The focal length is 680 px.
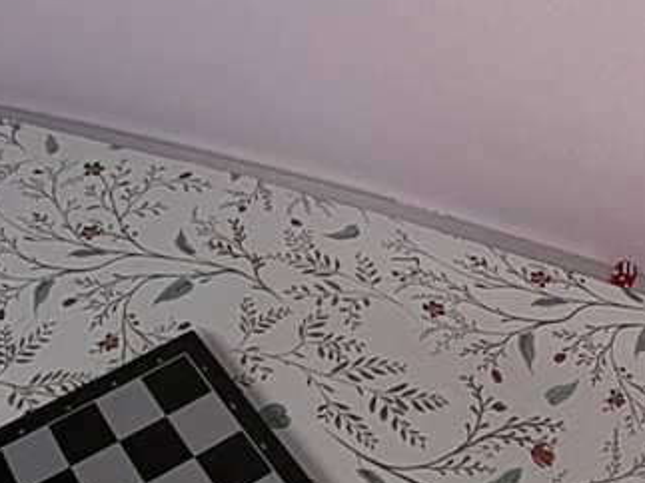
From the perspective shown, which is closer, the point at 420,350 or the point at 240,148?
the point at 420,350

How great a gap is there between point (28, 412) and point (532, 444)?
307mm

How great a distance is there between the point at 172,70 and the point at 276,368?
0.868ft

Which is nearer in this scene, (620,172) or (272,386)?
(272,386)

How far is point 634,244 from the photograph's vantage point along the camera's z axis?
1.675 feet

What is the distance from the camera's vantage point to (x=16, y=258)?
0.470m

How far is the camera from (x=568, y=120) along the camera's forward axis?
0.462 metres

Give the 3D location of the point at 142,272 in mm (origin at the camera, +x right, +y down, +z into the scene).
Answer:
(-127, 22, 471)

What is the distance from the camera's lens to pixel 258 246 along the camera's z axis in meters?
0.495

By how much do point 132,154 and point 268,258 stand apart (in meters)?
0.167

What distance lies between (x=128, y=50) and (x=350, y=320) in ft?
0.945

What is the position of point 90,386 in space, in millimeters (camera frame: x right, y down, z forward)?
(-137, 87, 384)

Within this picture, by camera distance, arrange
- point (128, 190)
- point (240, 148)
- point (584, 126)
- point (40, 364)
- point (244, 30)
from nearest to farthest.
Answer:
point (40, 364) < point (584, 126) < point (244, 30) < point (128, 190) < point (240, 148)

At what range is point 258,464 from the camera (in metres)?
0.360

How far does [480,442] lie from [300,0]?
1.043ft

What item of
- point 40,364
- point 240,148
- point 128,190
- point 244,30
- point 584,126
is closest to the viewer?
point 40,364

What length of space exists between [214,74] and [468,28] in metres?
0.206

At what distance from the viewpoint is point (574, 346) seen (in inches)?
17.87

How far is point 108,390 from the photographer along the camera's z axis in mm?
384

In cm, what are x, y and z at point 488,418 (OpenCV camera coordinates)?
(10.6, 10.9, 41.0)

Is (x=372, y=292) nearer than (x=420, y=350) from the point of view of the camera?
No

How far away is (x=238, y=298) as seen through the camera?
0.462 meters

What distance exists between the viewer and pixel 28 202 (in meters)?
0.512
